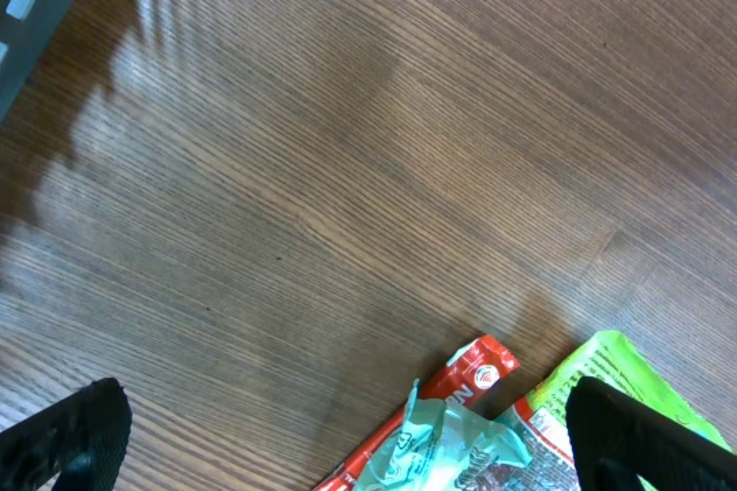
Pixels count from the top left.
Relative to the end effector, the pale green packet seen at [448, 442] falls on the right.
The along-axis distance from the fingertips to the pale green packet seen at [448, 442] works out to 3.2 inches.
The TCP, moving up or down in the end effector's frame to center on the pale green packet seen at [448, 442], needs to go 4.3 inches down.
